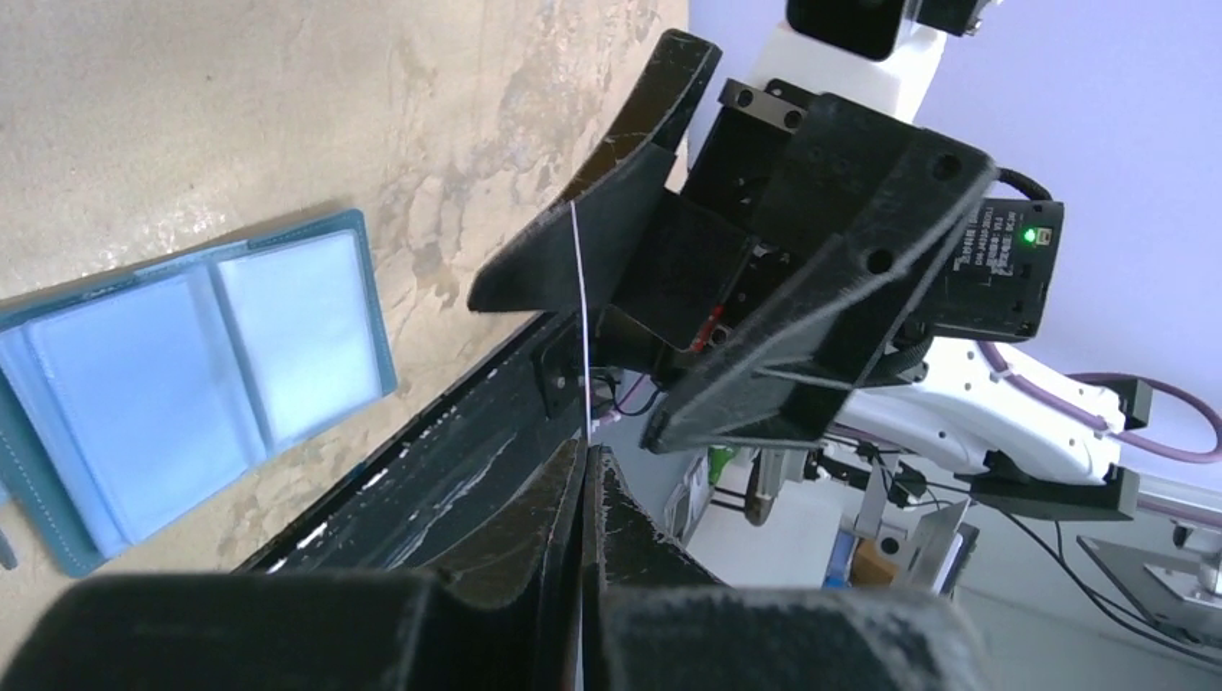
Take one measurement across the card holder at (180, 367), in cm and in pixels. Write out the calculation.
Actual span: about 9.7 cm
Opposite edges: (154, 267), (224, 486)
Span in the image = sqrt((224 - 154)^2 + (486 - 267)^2) = 230 px
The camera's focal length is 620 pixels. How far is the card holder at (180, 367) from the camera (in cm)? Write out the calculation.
Distance = focal length * actual span / span in the image = 620 * 9.7 / 230 = 26.1 cm
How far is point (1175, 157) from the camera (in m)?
0.524
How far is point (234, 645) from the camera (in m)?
0.030
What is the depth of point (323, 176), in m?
0.291
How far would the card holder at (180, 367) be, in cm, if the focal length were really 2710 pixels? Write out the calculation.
Distance = focal length * actual span / span in the image = 2710 * 9.7 / 230 = 114.3 cm
